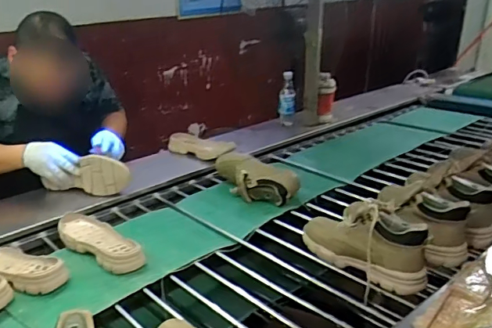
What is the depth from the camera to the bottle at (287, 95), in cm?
185.7
